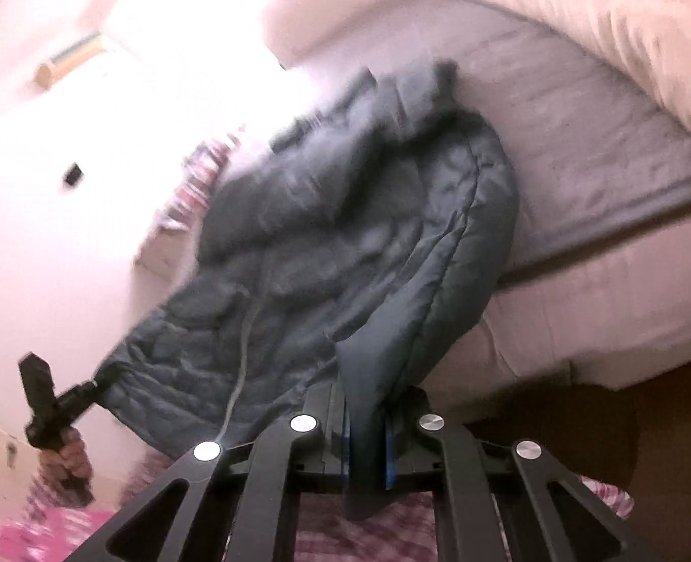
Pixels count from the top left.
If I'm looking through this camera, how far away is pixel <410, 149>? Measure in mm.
~311 millimeters
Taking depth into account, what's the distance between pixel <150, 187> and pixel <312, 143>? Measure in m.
~2.134 meters
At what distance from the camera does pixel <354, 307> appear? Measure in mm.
~242 millimeters
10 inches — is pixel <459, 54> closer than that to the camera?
no
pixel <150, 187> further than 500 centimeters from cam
no
